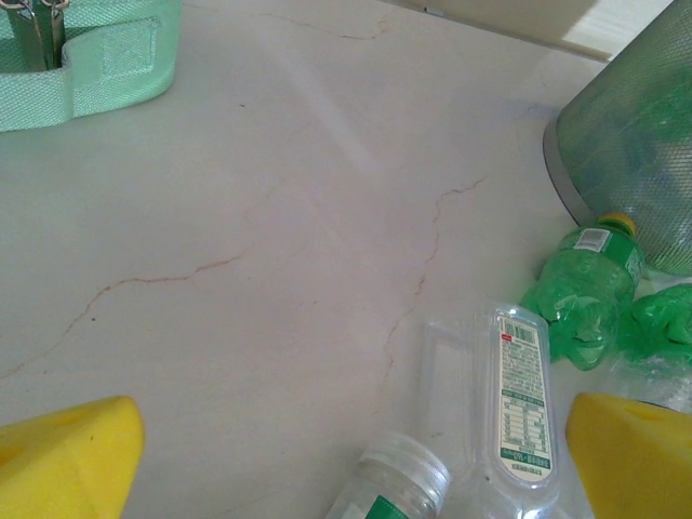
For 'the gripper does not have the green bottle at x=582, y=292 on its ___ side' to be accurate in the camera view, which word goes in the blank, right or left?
left
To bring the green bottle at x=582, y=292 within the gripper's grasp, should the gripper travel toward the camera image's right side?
yes
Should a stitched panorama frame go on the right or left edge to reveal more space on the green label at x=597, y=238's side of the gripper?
right
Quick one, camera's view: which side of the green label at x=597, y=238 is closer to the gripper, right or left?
left
